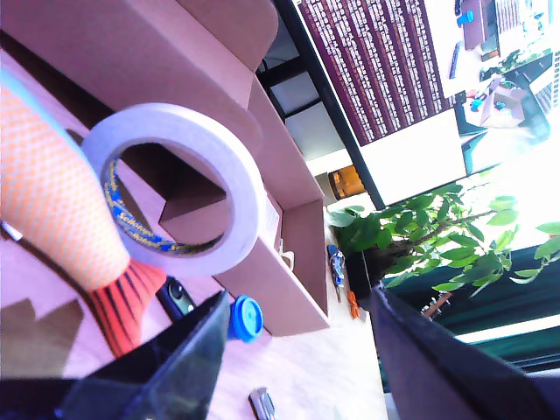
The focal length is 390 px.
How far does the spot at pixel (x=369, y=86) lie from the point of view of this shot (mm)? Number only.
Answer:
530
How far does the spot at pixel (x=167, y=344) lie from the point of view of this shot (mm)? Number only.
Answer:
94
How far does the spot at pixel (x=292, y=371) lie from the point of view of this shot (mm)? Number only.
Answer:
463
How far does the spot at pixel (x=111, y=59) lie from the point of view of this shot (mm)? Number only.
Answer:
225
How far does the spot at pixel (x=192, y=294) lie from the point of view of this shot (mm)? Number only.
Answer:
330
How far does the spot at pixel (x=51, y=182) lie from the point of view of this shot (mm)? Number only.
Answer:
182
